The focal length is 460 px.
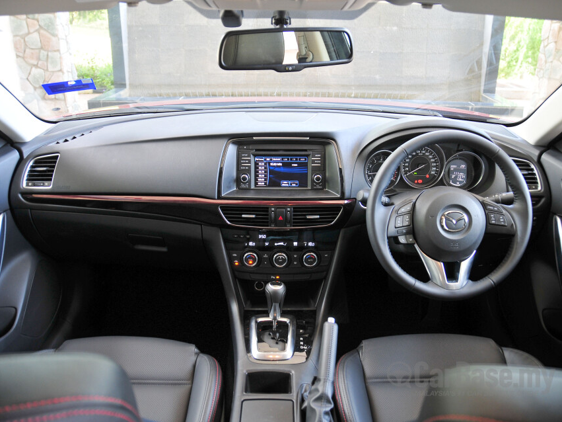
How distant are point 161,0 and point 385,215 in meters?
1.13

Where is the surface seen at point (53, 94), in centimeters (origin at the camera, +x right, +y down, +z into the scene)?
(-127, -64, 254)

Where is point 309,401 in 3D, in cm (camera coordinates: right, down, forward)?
(11, 70, 168)

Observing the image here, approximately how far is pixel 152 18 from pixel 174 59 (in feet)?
1.60

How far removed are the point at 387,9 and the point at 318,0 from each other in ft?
11.8

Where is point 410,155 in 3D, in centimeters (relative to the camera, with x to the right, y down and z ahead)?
(60, -26, 210)

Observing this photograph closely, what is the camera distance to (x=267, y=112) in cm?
252

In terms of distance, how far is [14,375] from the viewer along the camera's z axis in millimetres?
747

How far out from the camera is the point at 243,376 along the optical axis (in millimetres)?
2060

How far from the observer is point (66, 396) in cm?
74

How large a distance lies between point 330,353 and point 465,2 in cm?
127

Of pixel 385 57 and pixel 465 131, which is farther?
pixel 385 57

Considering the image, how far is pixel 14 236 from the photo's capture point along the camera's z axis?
242 centimetres

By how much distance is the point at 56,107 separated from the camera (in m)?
2.67

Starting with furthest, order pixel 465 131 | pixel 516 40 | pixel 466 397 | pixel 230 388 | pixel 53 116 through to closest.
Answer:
pixel 516 40, pixel 53 116, pixel 230 388, pixel 465 131, pixel 466 397

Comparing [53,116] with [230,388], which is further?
[53,116]

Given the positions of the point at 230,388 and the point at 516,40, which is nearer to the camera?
the point at 230,388

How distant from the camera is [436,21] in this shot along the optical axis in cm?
485

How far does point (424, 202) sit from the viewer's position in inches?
70.8

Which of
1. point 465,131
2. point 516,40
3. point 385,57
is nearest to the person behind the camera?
point 465,131

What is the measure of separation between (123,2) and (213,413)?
58.0 inches

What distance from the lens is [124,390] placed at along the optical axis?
0.85m

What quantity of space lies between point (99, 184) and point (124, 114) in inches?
22.3
